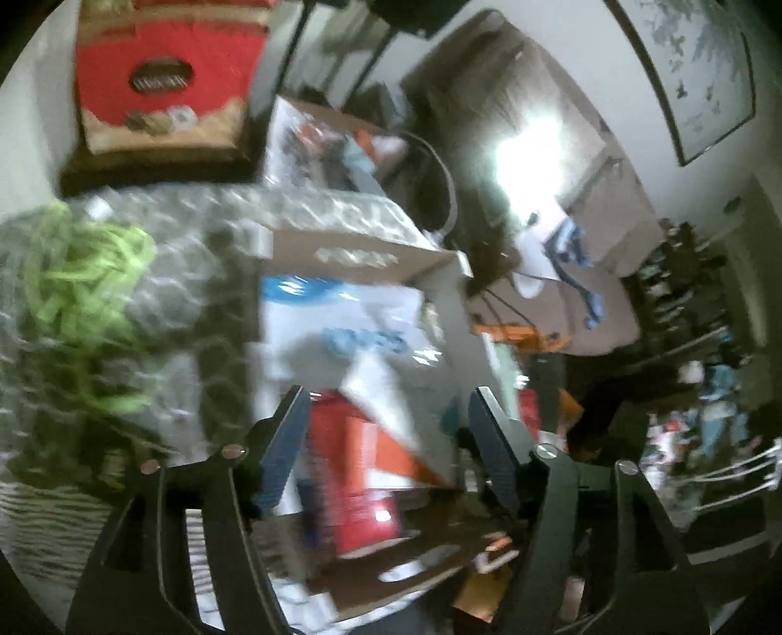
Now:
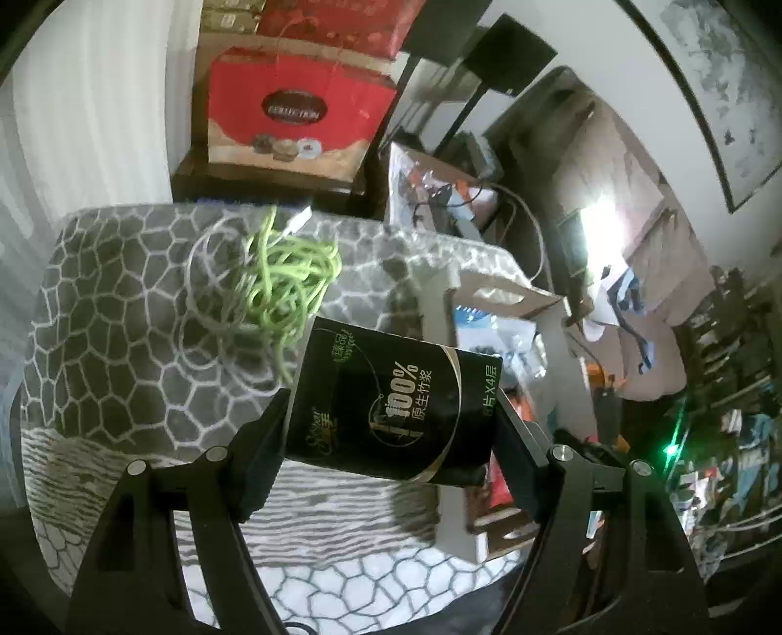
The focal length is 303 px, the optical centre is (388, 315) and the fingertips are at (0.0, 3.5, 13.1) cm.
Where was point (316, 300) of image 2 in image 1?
[117, 297]
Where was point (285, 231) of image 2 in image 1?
[83, 221]
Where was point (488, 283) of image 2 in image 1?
[333, 243]
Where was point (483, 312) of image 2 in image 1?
[333, 282]
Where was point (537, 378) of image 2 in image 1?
[425, 363]
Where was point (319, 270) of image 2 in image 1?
[115, 261]
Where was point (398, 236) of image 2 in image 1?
[231, 198]
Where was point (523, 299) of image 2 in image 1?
[397, 259]
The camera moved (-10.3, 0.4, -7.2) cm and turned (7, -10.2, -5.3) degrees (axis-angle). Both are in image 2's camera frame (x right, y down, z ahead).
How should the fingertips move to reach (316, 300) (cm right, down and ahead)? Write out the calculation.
Match in image 1: (117, 297)
Lens distortion: too large to triangulate
Depth by eye: about 25.8 cm
Right of the camera = (x - centre x) * depth / focal length = (316 - 388) * 25.8 / 303 = -6.1 cm
Down from the camera = (y - centre y) * depth / focal length = (300 - 315) * 25.8 / 303 = -1.3 cm
From the fingertips = (right, down, depth) - fingertips = (-6.1, -1.3, 25.8) - (0.0, 3.5, 13.1) = (-6.1, -4.8, 12.7) cm
Would the fingertips close on that exact spot? no
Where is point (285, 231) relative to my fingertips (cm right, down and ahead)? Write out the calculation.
Match in image 1: (83, 221)
Lens distortion: too large to triangulate
Depth by eye: about 25.3 cm
Right of the camera: about -9.2 cm
Down from the camera: about -7.6 cm
From the fingertips = (right, down, depth) - fingertips = (-9.2, -7.6, 25.3) - (0.0, 3.5, 13.1) = (-9.2, -11.1, 12.2) cm
Would the fingertips close on that exact spot? no
